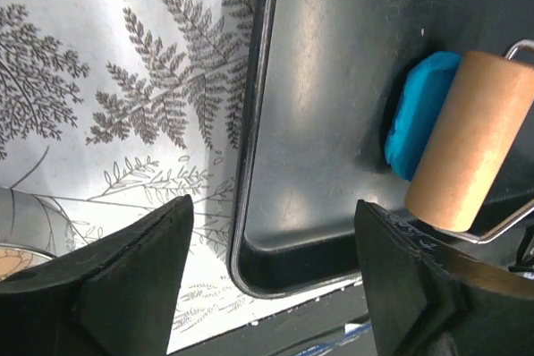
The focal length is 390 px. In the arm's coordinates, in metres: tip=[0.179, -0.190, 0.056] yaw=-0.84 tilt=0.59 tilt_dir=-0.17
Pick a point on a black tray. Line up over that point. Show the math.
Black tray: pixel (377, 4)
Spot straight below the gripper: (244, 177)
Error right in the image ~ 0.081 m
Error up in the image ~ 0.065 m
Image right, in the arm's axes = (cos(yaw), sin(yaw)) = (cos(-0.84), sin(-0.84)) = (0.667, -0.745)
Image up, in the arm's axes = (-sin(yaw), cos(yaw)) = (0.745, 0.667)
Move = error right * image right + error up * image up = 0.081 * (0.667, -0.745) + 0.065 * (0.745, 0.667) = (0.102, -0.017) m
New position = tip + move = (0.179, -0.190) + (0.102, -0.017) = (0.281, -0.207) m
Distance to move = sqrt(0.102**2 + (-0.017)**2) = 0.103 m
Lined up to begin with (within 0.02 m)? 0.103 >= 0.02, so no
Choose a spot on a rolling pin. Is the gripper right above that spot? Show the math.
Rolling pin: pixel (495, 86)
Spot straight below the gripper: (244, 177)
Error right in the image ~ 0.125 m
Error up in the image ~ 0.030 m
Image right, in the arm's axes = (cos(yaw), sin(yaw)) = (cos(-0.84), sin(-0.84)) = (0.667, -0.745)
Image up, in the arm's axes = (-sin(yaw), cos(yaw)) = (0.745, 0.667)
Move = error right * image right + error up * image up = 0.125 * (0.667, -0.745) + 0.030 * (0.745, 0.667) = (0.106, -0.073) m
New position = tip + move = (0.179, -0.190) + (0.106, -0.073) = (0.285, -0.263) m
Distance to move = sqrt(0.106**2 + (-0.073)**2) = 0.129 m
Lined up (within 0.02 m)? 0.129 >= 0.02, so no
